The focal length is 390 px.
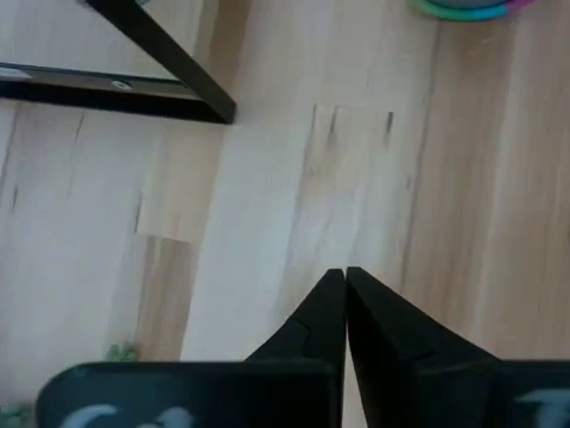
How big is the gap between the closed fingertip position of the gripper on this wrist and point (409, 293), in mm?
74

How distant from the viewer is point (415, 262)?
170 millimetres

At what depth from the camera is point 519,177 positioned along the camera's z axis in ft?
0.534

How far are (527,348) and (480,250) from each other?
4.5 cm

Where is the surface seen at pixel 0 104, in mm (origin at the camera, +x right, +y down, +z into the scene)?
(-168, -65, 236)

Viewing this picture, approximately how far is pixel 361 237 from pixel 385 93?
70mm

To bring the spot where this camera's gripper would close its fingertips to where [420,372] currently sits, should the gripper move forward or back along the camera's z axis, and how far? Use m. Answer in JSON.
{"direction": "back", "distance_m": 0.056}

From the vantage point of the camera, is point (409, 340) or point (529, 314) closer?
point (409, 340)

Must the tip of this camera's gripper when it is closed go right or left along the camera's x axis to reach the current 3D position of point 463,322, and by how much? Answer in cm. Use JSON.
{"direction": "right", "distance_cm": 6.1}

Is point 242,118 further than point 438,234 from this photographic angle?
Yes

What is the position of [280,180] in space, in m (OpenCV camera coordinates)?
(-0.002, -0.017, 0.190)

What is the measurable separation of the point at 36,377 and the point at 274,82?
0.659 ft

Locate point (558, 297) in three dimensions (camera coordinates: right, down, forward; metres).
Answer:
(0.116, 0.035, 0.154)

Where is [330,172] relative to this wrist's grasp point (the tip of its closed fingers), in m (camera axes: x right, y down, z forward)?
(0.005, -0.040, 0.075)

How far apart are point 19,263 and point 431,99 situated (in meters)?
0.235

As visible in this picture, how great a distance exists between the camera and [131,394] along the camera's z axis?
3.6cm

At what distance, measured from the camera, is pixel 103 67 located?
166 millimetres

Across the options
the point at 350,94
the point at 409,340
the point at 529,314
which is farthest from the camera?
the point at 350,94

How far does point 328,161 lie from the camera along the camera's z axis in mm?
185

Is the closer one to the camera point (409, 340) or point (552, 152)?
point (409, 340)

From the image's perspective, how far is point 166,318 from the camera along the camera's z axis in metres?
0.197

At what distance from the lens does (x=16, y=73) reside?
0.599 ft

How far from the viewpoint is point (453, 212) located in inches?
6.63

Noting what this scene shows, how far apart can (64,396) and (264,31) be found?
19.8cm

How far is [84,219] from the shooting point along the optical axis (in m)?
0.214

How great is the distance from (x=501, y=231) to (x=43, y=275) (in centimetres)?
23.5

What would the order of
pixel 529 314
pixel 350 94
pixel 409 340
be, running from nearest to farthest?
pixel 409 340, pixel 529 314, pixel 350 94
